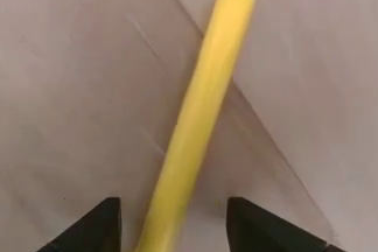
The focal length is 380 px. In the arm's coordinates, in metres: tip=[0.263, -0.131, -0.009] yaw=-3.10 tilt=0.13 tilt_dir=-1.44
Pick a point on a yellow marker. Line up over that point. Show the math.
Yellow marker: pixel (189, 130)
Spot straight below the gripper: (177, 217)
Gap right in the image ≈ 0.002 m
Gap up in the image ≈ 0.027 m
Image right, in the arm's axes = (cos(yaw), sin(yaw)) = (cos(-3.10), sin(-3.10)) = (-0.999, -0.042)
Image up, in the arm's axes = (-sin(yaw), cos(yaw)) = (0.042, -0.999)
Move = gap right · image right + gap up · image up = 0.002 · (-0.999, -0.042) + 0.027 · (0.042, -0.999) = (-0.001, -0.027) m
New position = tip + move = (0.263, -0.131) + (-0.001, -0.027) = (0.262, -0.158) m
Distance to move = √((-0.001)² + (-0.027)²) = 0.027 m
Lined up before the move (within 0.02 m)? 0.027 ≥ 0.02, so no
